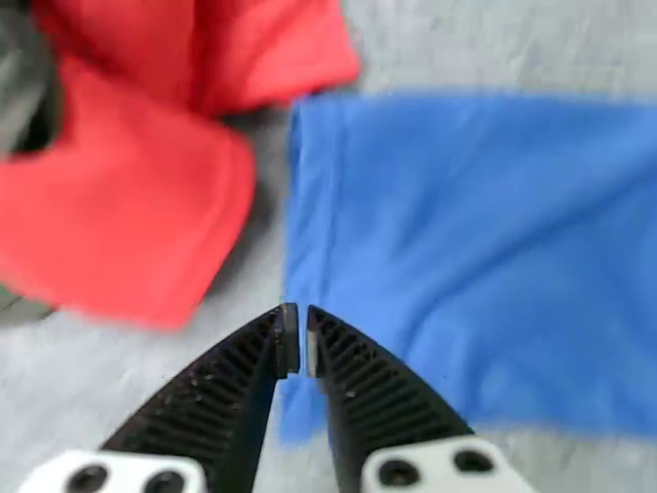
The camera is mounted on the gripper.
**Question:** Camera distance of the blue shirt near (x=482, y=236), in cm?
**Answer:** Roughly 21.3 centimeters from the viewpoint.

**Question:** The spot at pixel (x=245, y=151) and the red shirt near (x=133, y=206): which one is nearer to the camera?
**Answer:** The red shirt near (x=133, y=206), by the look of it.

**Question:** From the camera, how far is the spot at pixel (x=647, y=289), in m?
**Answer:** Its depth is about 0.213 meters.

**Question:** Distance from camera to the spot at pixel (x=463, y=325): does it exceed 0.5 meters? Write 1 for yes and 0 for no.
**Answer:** 0

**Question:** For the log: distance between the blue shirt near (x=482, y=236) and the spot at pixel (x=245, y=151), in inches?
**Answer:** Somewhere around 4.5 inches.

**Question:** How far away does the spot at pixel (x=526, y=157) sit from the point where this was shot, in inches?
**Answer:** Approximately 8.2 inches.

